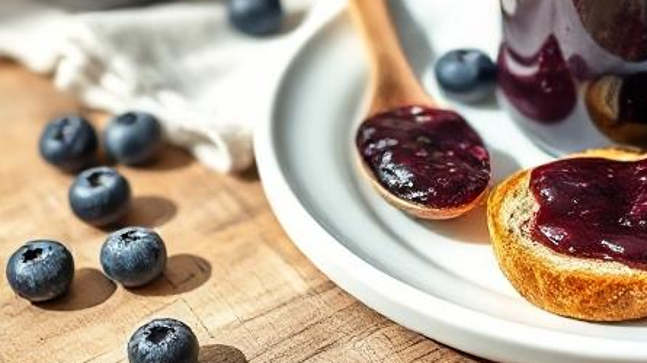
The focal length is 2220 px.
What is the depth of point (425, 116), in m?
0.609
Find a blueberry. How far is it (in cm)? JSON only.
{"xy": [133, 256], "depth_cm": 57.2}
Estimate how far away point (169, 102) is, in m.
0.637
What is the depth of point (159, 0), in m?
0.697
